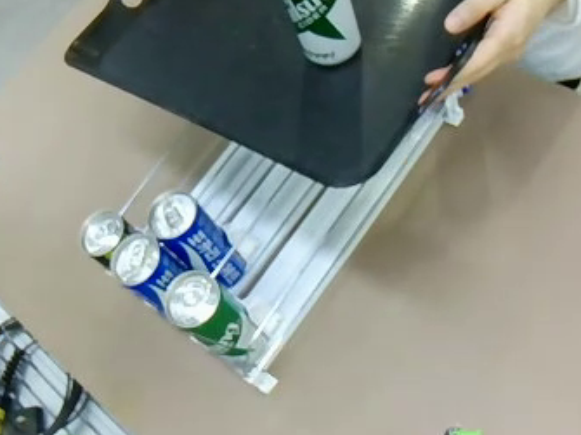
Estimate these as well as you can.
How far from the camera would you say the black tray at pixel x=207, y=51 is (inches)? The depth is 24.3 in.
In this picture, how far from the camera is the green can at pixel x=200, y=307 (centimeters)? I'd say 52.6 cm.
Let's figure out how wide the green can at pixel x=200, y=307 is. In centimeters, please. About 4.8 cm, judging by the image.
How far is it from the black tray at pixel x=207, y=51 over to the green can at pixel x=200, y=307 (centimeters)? approx 26.6 cm
